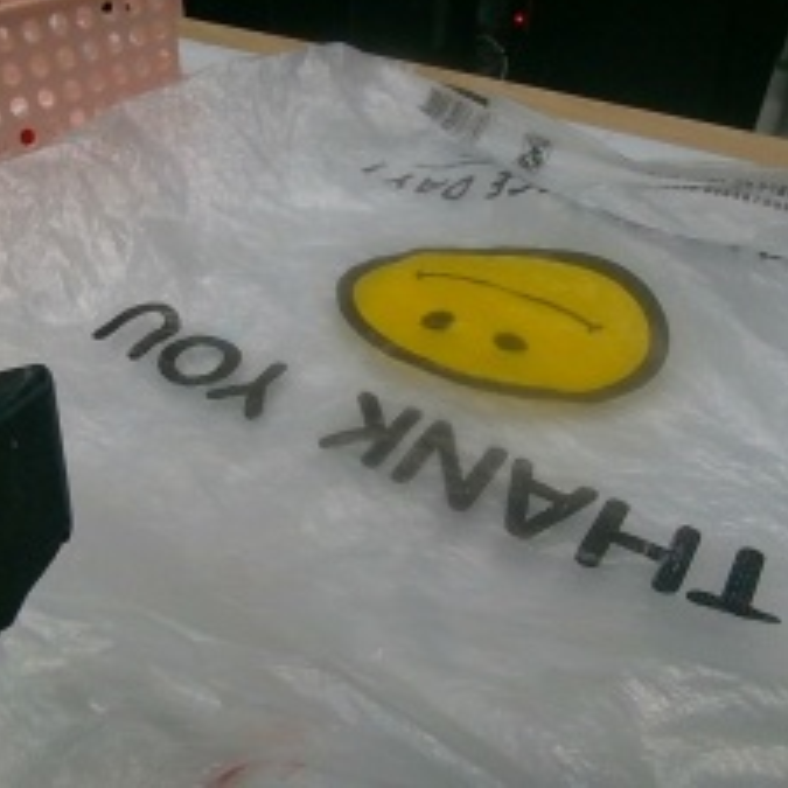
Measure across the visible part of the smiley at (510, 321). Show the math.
Real span ≈ 11.4 cm
Edges: (342, 307), (663, 334)
Span in pixels = sqrt((663 - 342)^2 + (334 - 307)^2) = 322 px
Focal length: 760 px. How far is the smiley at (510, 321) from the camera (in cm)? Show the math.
Distance from the camera = focal length * real span / span in pixels = 760 * 11.4 / 322 = 26.9 cm
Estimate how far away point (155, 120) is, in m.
0.355
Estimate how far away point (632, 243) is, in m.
0.309
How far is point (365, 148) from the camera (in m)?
0.386
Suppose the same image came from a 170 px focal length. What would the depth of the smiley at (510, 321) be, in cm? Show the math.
Distance from the camera = focal length * real span / span in pixels = 170 * 11.4 / 322 = 6.0 cm
